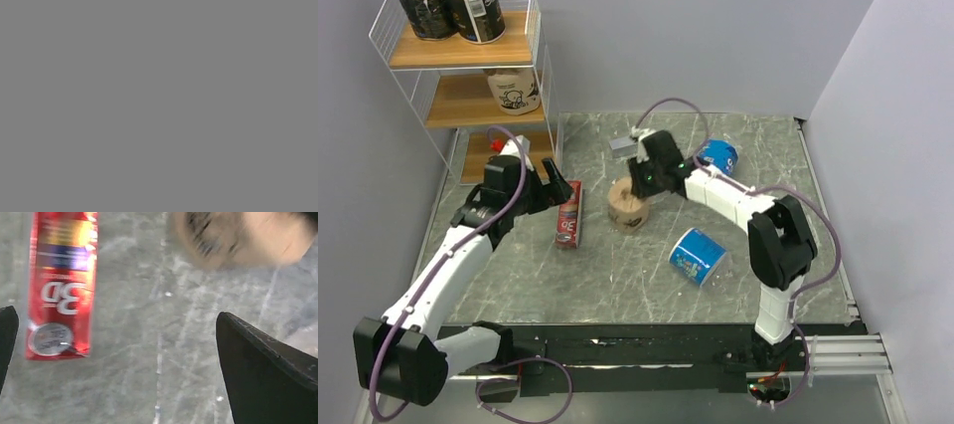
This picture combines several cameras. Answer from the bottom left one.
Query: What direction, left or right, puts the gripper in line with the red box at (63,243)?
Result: Left
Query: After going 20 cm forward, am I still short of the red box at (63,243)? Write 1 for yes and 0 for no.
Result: 0
